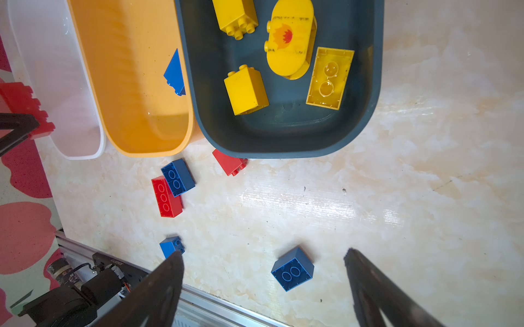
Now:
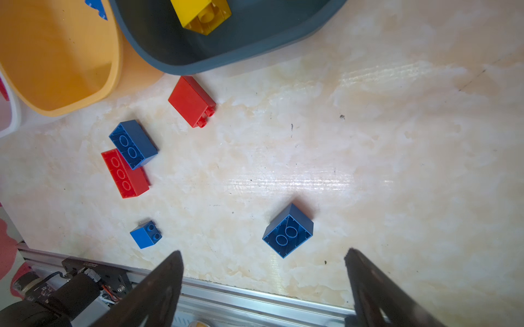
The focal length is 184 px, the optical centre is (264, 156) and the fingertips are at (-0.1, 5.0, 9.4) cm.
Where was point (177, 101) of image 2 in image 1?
[219, 155]
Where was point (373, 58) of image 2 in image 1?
[370, 154]
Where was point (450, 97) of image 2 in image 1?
[426, 193]
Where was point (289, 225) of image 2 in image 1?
[294, 266]
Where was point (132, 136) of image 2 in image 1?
[179, 172]
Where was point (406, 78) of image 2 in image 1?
[394, 173]
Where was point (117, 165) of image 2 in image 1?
[162, 190]
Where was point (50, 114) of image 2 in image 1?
[127, 154]
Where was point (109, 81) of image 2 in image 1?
[180, 146]
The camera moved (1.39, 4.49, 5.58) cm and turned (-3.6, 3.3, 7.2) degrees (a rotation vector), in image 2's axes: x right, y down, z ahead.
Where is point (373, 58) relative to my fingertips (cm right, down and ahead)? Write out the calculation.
Match in image 1: (370, 154)
Lens distortion: small, but non-square pixels can throw off triangulation
Estimated depth ≈ 14.4 cm
Right of the camera ≈ 8.5 cm
Down from the camera ≈ -7.2 cm
From the fingertips = (right, down, depth) - fingertips = (8.5, -7.2, 14.4) - (-0.1, 5.0, 9.4) = (8.6, -12.2, 5.0) cm
Would the fingertips close on that exact spot? no
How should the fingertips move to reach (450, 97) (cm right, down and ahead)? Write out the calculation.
Match in image 1: (426, 193)
Lens distortion: small, but non-square pixels can throw off triangulation
Estimated depth ≈ 13.8 cm
Right of the camera ≈ 14.0 cm
Down from the camera ≈ -4.2 cm
From the fingertips = (right, down, depth) - fingertips = (14.0, -4.2, 13.8) - (-0.1, 5.0, 9.4) = (14.1, -9.2, 4.4) cm
Would the fingertips close on that exact spot? no
